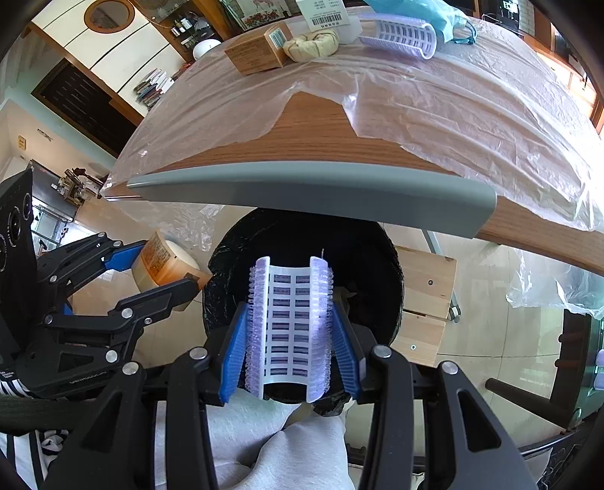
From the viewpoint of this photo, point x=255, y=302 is 11.2 cm away.
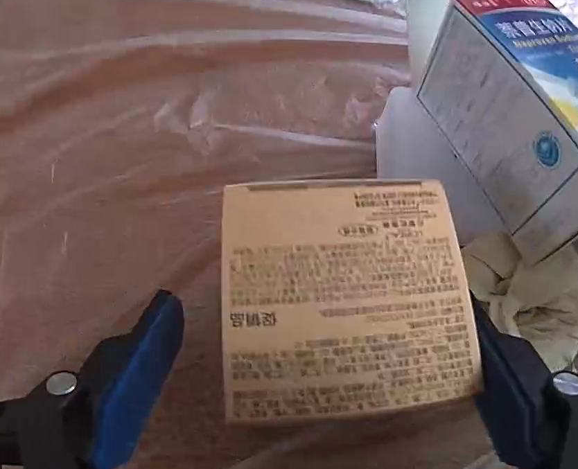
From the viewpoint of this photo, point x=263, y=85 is 17.2 cm away.
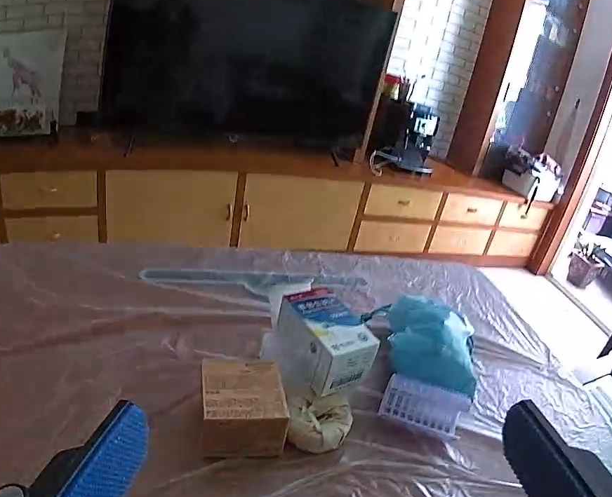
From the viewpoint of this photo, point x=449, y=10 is 208.3 cm away.
